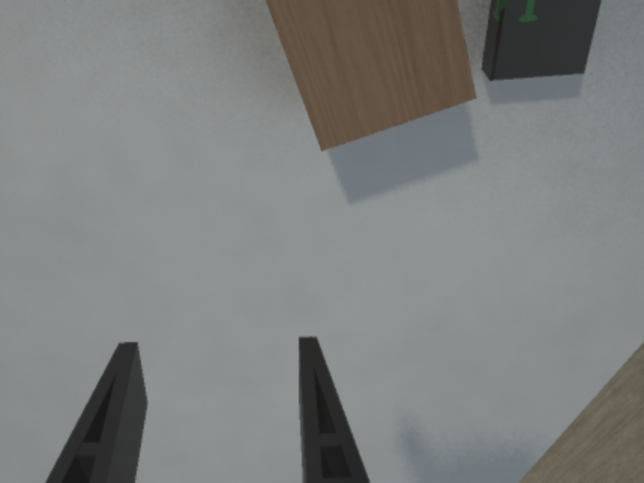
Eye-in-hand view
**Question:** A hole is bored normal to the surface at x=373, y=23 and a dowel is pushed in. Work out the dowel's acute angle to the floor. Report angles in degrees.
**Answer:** 90

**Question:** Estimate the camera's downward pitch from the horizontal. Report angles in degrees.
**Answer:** 50

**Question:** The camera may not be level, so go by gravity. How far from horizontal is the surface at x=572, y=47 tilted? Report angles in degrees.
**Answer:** 0

